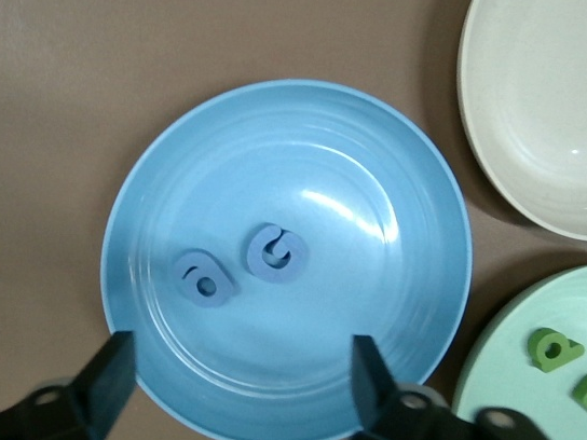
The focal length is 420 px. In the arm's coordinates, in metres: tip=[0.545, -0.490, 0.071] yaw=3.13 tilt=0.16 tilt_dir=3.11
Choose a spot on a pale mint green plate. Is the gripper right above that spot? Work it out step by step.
Pale mint green plate: pixel (570, 303)
Where the gripper would land: (230, 300)
Gap right in the image: about 0.219 m
Gap up in the image: about -0.017 m
Image right, in the arm's axes = (cos(yaw), sin(yaw)) = (cos(3.13), sin(3.13)) = (-1.000, 0.012)
Image up, in the arm's axes = (-sin(yaw), cos(yaw)) = (-0.012, -1.000)
Move = gap right * image right + gap up * image up = 0.219 * (-1.000, 0.012) + (-0.017) * (-0.012, -1.000) = (-0.219, 0.020) m
New position = tip + move = (0.545, -0.490) + (-0.219, 0.020) = (0.326, -0.470) m
Length of the move = sqrt((-0.219)^2 + 0.020^2) = 0.220 m
Lined up (within 0.02 m)? 0.220 >= 0.02, so no
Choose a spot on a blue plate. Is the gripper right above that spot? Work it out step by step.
Blue plate: pixel (315, 159)
Where the gripper would land: (230, 300)
Gap right in the image: about 0.049 m
Gap up in the image: about 0.079 m
Image right, in the arm's axes = (cos(yaw), sin(yaw)) = (cos(3.13), sin(3.13)) = (-1.000, 0.012)
Image up, in the arm's axes = (-sin(yaw), cos(yaw)) = (-0.012, -1.000)
Move = gap right * image right + gap up * image up = 0.049 * (-1.000, 0.012) + 0.079 * (-0.012, -1.000) = (-0.050, -0.078) m
New position = tip + move = (0.545, -0.490) + (-0.050, -0.078) = (0.495, -0.568) m
Length of the move = sqrt((-0.050)^2 + (-0.078)^2) = 0.093 m
Lined up (within 0.02 m)? 0.093 >= 0.02, so no
